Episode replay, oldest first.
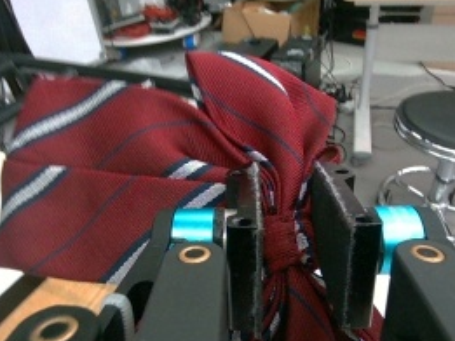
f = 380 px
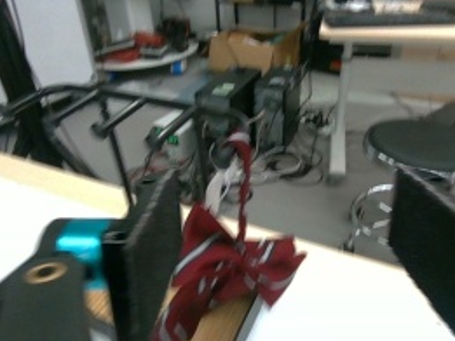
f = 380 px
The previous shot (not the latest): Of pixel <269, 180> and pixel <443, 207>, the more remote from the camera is pixel <443, 207>.
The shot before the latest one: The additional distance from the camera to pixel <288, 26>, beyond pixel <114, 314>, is 2.22 metres.
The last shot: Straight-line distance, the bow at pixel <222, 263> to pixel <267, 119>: 1.55 metres.
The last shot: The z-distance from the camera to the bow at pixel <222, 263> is 0.26 metres.
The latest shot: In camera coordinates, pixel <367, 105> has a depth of 2.29 metres.
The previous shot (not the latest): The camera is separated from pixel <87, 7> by 2.18 metres.
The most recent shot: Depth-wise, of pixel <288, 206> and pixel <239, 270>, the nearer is pixel <239, 270>.
